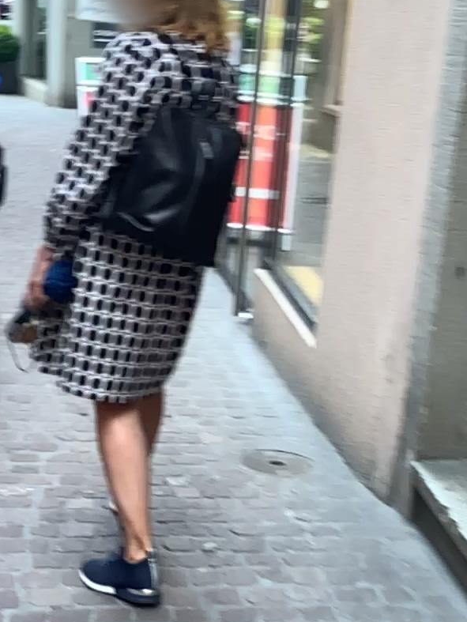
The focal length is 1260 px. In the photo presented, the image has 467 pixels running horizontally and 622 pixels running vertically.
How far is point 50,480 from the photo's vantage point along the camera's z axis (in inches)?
154

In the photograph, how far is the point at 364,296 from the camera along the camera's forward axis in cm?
412

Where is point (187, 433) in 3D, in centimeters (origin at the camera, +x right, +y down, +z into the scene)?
(-16, 43, 444)

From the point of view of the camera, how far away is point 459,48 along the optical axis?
3.29m

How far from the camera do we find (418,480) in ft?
11.6

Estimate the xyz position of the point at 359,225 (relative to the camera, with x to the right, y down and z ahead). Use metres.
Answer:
(0.42, -0.28, 4.22)

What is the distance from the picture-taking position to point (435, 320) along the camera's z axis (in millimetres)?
3510

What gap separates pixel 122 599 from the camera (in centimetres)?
305

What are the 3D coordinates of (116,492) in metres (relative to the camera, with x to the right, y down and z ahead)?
(-0.28, 0.44, 3.05)

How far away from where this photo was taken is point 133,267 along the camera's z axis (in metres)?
2.93

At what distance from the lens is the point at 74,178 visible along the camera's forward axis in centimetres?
290

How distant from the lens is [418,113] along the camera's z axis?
3790 millimetres
